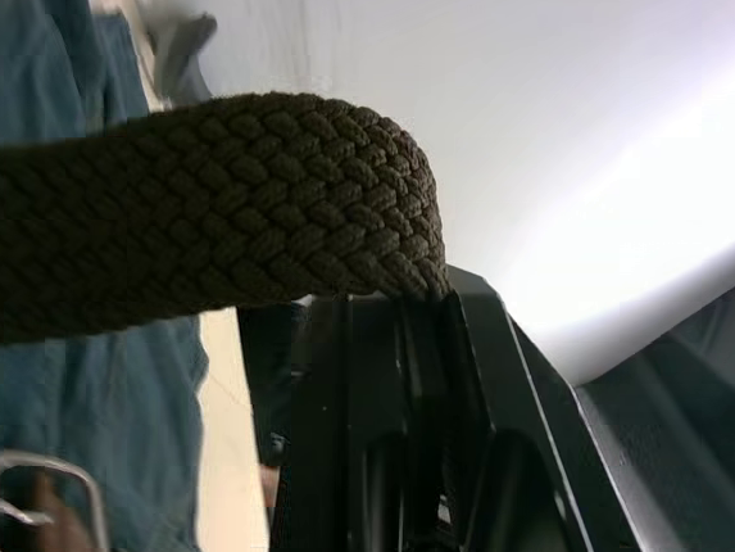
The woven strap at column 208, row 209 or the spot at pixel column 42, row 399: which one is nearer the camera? Of the woven strap at column 208, row 209 and the spot at pixel column 42, row 399, nearest the camera position is the woven strap at column 208, row 209.
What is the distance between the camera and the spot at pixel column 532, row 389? The distance between the camera and the spot at pixel column 532, row 389 comes out to 63 millimetres.
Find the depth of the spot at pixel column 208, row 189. The picture puts the spot at pixel column 208, row 189 at a depth of 67 millimetres.
